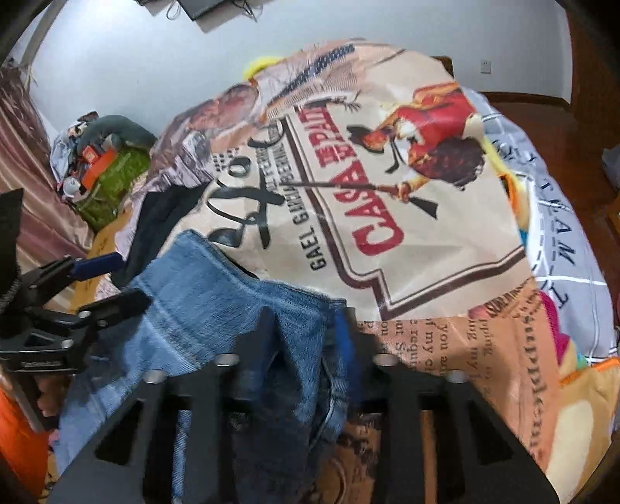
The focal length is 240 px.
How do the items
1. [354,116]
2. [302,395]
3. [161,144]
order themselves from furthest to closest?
[161,144], [354,116], [302,395]

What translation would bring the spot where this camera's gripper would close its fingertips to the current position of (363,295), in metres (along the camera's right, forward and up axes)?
(0.044, 0.048, 0.008)

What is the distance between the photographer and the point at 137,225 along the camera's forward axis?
0.436 metres

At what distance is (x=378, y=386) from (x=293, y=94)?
1.500 ft

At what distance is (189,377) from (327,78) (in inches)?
17.22

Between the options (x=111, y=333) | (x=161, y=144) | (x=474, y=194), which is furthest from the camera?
(x=161, y=144)

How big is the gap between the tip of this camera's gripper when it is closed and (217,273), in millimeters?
69

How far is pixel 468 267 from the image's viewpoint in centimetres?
15.0

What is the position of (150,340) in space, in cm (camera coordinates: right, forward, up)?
(-9.6, 12.2, -5.2)

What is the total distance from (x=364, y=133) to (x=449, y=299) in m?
0.199

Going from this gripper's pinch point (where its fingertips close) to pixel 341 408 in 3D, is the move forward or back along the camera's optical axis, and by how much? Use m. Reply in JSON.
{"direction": "back", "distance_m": 0.031}

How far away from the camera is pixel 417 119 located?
0.210m

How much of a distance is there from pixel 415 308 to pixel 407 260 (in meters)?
0.036

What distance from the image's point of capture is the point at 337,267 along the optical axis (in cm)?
18.3

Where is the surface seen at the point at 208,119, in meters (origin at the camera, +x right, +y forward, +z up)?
(-0.232, 0.477, 0.337)

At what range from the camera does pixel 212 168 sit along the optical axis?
1.500ft

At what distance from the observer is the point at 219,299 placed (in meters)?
0.140

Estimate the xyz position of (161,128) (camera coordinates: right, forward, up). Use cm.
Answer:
(-94.6, 120.4, 86.0)

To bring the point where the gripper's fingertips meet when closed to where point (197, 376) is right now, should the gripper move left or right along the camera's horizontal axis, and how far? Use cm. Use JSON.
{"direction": "left", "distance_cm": 3.6}

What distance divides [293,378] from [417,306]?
0.347 ft

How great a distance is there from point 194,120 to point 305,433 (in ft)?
2.145

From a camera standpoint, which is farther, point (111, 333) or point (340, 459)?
point (111, 333)

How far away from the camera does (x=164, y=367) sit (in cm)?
10.9

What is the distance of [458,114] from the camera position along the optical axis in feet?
0.607

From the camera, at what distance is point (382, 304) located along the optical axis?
17.2cm

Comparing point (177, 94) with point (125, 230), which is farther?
point (177, 94)
